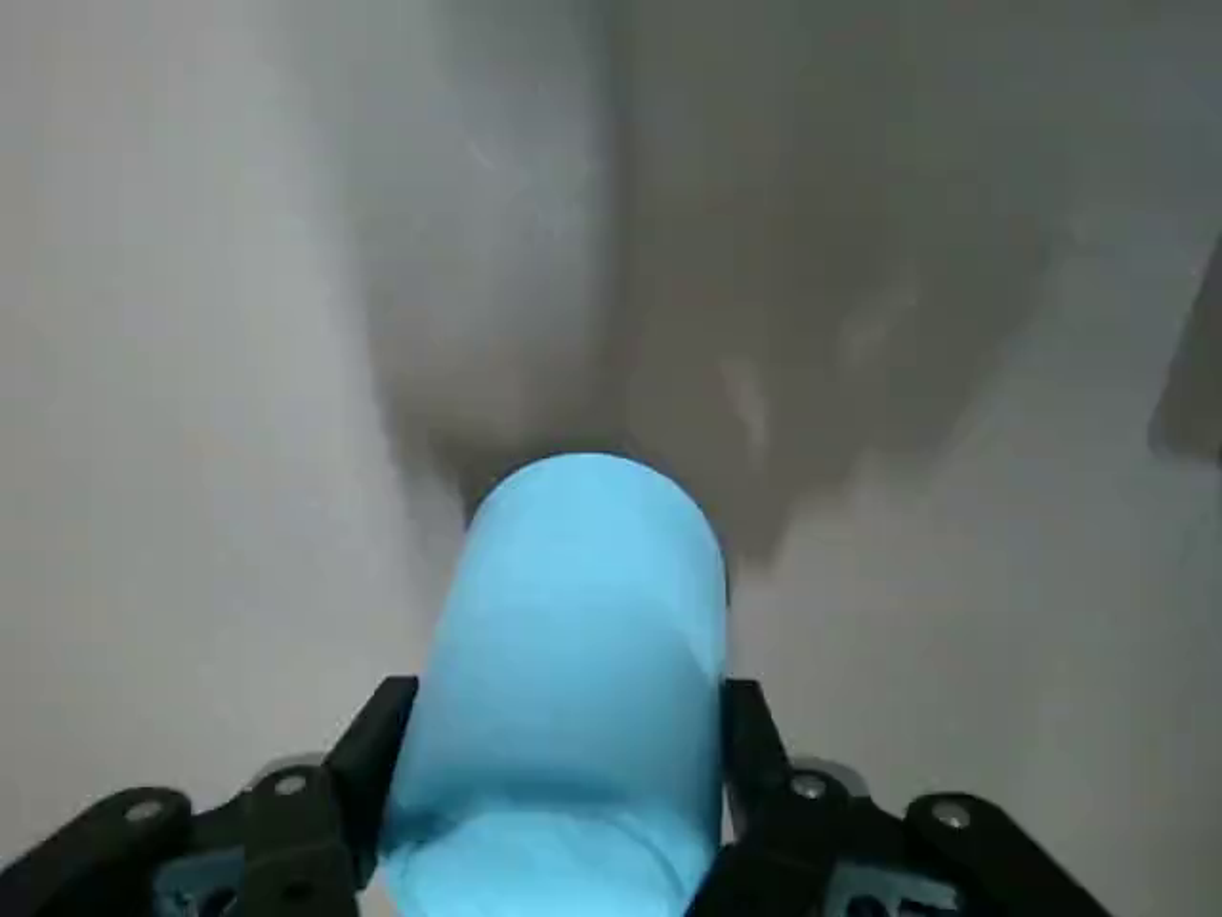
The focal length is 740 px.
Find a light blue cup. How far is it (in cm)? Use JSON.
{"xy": [558, 788], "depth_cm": 10.6}
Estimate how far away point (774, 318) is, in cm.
16.5
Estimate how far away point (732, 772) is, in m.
0.120
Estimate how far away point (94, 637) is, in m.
0.215
